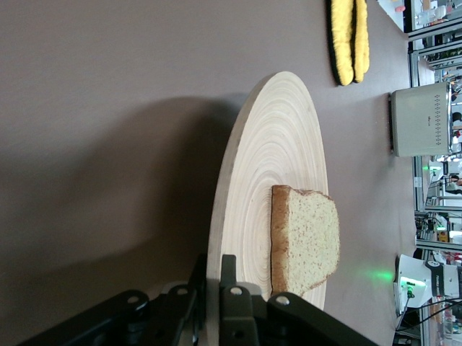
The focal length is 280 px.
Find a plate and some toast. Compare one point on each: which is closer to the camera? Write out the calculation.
Plate: at (266, 165), depth ≈ 24.9 cm
Toast: at (307, 238), depth ≈ 29.0 cm
Compare the depths: 24.9 < 29.0
Closer: plate
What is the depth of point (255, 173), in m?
0.230
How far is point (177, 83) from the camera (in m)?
0.229
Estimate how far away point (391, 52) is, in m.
1.101
